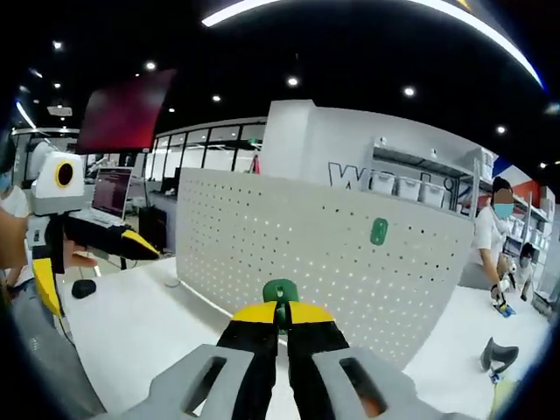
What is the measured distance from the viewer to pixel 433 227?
23.1cm

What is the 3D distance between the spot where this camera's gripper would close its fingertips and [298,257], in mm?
212

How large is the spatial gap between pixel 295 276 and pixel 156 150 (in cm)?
683.0

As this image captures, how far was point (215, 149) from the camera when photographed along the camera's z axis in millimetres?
4122

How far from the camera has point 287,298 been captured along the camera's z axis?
0.122 meters

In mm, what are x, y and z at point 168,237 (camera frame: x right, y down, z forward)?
(-1570, 289, 2183)

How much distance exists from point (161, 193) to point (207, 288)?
100.52 inches

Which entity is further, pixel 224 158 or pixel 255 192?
pixel 224 158

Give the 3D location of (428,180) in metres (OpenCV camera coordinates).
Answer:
(2.121, -0.524, 2.047)

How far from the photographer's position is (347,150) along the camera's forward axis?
251.5 centimetres

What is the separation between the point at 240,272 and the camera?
40.0 cm

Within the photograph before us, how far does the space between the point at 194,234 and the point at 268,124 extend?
8.940ft

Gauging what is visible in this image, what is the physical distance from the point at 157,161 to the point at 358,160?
589.8 centimetres

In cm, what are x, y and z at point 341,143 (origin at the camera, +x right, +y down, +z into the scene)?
(88.7, -111.0, 253.9)

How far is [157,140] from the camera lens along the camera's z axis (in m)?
4.958

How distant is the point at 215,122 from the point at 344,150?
3328 mm

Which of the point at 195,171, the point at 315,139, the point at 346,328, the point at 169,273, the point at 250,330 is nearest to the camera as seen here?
the point at 250,330

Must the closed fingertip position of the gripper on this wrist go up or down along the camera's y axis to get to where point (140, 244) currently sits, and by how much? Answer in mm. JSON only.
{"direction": "up", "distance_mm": 26}

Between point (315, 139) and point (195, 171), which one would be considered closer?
point (195, 171)

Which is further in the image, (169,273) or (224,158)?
(224,158)

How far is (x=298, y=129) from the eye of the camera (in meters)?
2.521

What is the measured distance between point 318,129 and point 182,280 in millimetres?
2821

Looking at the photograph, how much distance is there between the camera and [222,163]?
13.278 ft

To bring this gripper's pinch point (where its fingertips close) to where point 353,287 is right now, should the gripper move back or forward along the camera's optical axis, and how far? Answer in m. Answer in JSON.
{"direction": "forward", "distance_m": 0.169}

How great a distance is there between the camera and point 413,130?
2.057 metres

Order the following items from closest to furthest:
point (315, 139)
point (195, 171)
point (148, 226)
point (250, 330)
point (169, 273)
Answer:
point (250, 330)
point (195, 171)
point (169, 273)
point (148, 226)
point (315, 139)

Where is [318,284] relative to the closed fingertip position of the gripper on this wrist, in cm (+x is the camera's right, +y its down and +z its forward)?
(5.4, 7.2, 19.7)
